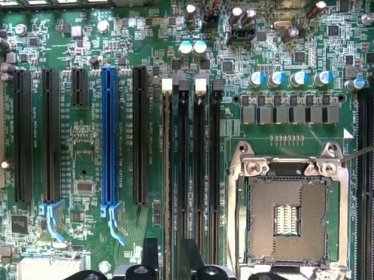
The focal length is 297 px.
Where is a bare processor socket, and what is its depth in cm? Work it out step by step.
Pixel: (285, 215)
Edges: (227, 221), (348, 221)
Apparent size = 348 − 227 = 121 px
Actual size ≈ 7.7 cm
Distance from the camera = focal length × actual size / apparent size = 297 × 7.7 / 121 = 18.9 cm
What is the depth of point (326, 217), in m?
0.190
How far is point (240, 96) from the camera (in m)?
0.195
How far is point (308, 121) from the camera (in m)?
0.186
